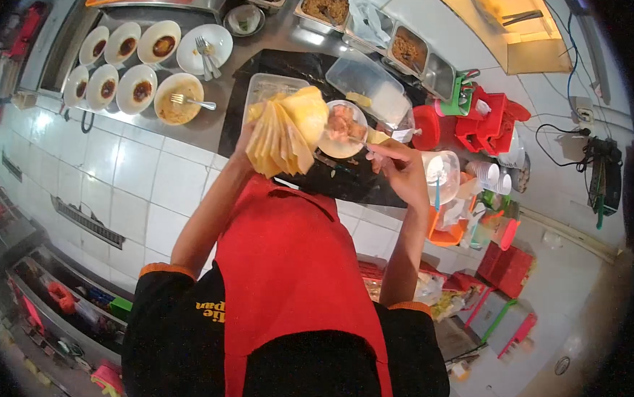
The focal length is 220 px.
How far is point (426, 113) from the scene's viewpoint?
0.73 meters

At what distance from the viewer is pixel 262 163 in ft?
1.15

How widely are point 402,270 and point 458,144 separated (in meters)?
0.72

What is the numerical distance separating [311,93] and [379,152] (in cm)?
15.9

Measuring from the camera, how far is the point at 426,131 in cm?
74.5

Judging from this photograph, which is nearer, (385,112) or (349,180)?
(385,112)

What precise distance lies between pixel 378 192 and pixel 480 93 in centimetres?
59.3

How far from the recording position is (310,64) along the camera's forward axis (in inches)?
23.33

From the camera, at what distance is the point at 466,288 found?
7.404 ft

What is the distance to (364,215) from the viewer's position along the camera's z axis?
5.450ft

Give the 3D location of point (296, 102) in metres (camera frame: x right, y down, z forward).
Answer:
(-0.033, -0.163, 0.353)

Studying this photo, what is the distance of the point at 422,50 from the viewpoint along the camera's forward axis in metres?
0.59

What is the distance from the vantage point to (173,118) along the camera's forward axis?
1.690ft

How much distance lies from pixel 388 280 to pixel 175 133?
2.395 feet

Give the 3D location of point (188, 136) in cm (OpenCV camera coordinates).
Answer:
(-39.4, -19.1, 58.3)

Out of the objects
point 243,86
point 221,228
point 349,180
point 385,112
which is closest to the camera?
point 221,228

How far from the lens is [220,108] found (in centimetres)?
57.6

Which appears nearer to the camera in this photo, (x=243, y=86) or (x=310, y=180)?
(x=243, y=86)

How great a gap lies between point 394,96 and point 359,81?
126mm

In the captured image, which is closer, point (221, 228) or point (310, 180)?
point (221, 228)

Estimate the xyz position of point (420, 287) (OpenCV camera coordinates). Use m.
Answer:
(0.949, 0.805, 1.752)

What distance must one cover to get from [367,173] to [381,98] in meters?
0.26

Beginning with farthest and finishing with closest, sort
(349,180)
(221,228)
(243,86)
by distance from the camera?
(349,180), (243,86), (221,228)
